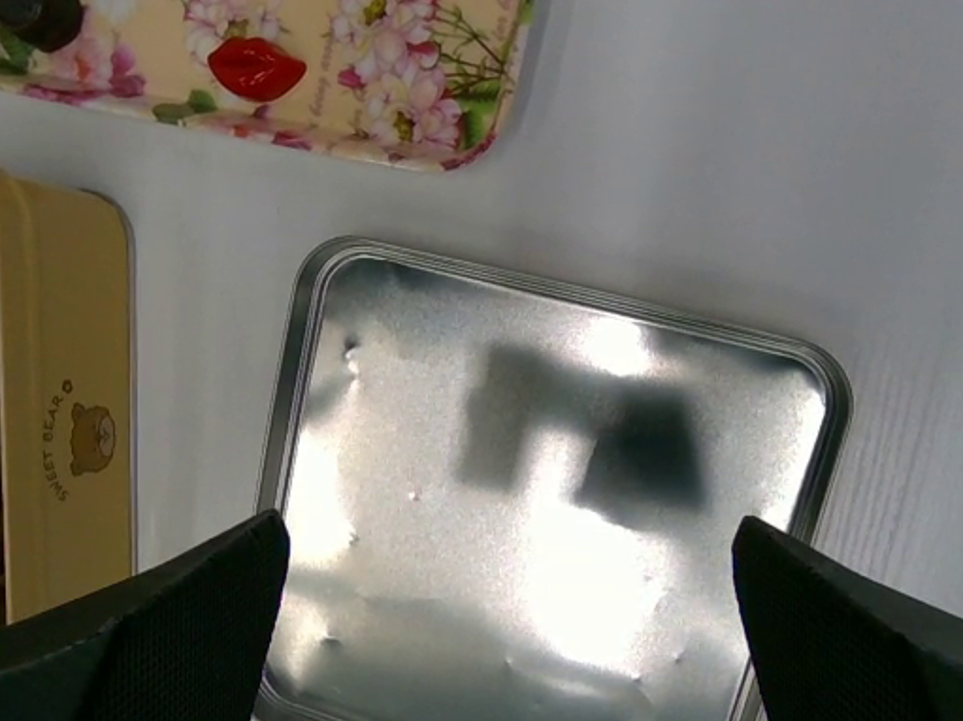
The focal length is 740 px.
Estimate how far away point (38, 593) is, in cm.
24.8
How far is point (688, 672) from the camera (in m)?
0.253
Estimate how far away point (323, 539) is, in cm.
27.4
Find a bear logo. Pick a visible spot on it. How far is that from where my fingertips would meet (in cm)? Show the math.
Where the fingertips would meet: pixel (507, 536), depth ≈ 14.9 cm
Bear logo: pixel (93, 437), depth ≈ 26.5 cm
Ahead = object depth − fingertip depth = 26.5 − 14.9 = 11.6 cm
Right of the fingertips ≈ -15.2 cm
Down from the fingertips ≈ -2.1 cm
Distance = √(ahead² + right² + down²) = √(11.6² + (-15.2)² + (-2.1)²) = 19.2 cm
